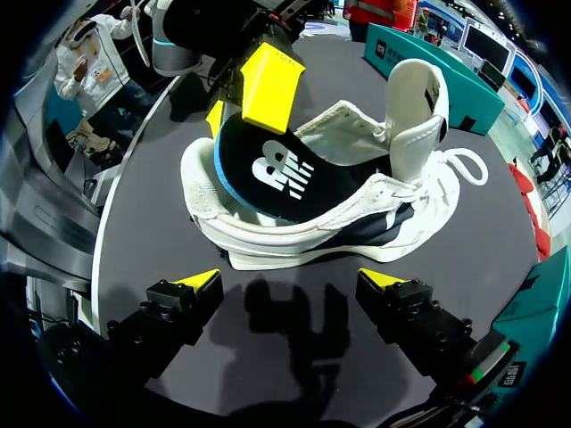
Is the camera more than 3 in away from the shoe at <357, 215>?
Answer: Yes.
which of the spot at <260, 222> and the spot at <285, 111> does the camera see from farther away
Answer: spot at <260, 222>
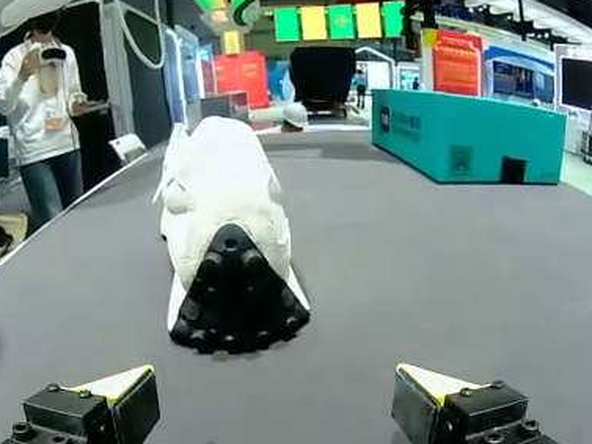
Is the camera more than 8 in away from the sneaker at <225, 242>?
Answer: No.
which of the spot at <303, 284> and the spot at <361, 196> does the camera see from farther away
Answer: spot at <361, 196>
